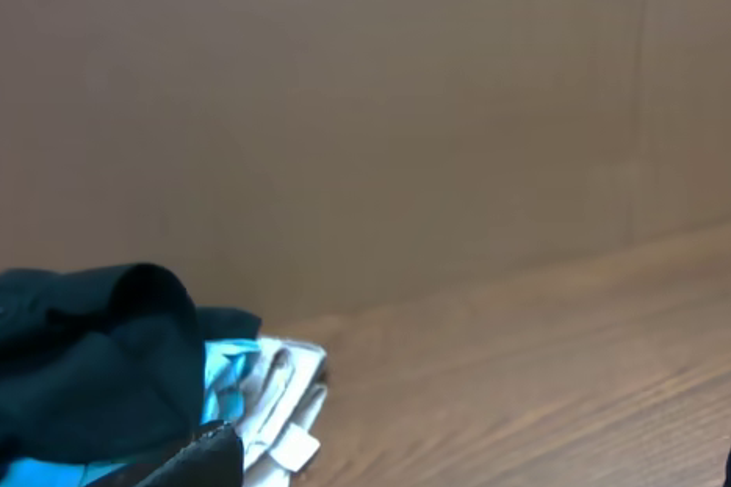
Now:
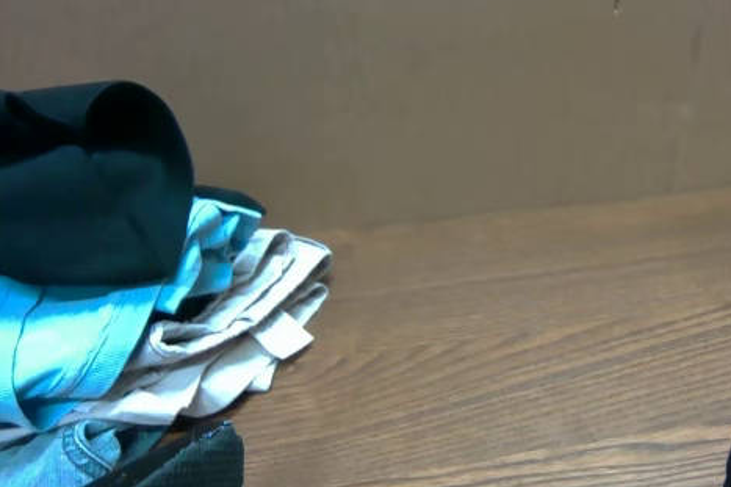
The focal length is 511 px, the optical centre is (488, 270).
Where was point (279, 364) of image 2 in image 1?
[292, 475]
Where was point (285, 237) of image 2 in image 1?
[284, 351]
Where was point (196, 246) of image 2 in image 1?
[213, 394]
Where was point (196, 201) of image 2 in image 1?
[207, 350]
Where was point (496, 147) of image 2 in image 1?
[465, 228]
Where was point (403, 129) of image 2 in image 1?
[377, 224]
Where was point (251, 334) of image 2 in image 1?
[266, 454]
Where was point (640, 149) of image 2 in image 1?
[596, 213]
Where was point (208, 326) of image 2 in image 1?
hidden
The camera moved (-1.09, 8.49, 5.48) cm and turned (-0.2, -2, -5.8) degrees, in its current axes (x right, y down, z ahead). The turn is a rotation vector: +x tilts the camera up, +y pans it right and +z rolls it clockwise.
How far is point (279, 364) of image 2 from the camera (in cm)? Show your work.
Same point in image 1: (292, 475)
Lens distortion: small
With the camera's turn undone = (292, 475) rotated by (0.2, 2, 5.8) degrees = (293, 451)
Parallax in y = 451 - 364 = 87 px
Pixels from centre = 451 - 270 = 181 px
Depth = (focal length * move down - pixels from centre * move ahead) / parallax = (511 * 8.49 - 181 * 5.48) / 87 = (4338.39 - 991.88) / 87 = 3346.51 / 87 = 38.5 cm
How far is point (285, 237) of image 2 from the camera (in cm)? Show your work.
Same point in image 1: (284, 351)
Lens distortion: small
With the camera's turn undone = (284, 351) rotated by (0.2, 2, 5.8) degrees = (298, 328)
Parallax in y = 328 - 237 = 91 px
Pixels from centre = 328 - 270 = 58 px
Depth = (focal length * move down - pixels from centre * move ahead) / parallax = (511 * 8.49 - 58 * 5.48) / 91 = (4338.39 - 317.84) / 91 = 4020.55 / 91 = 44.2 cm
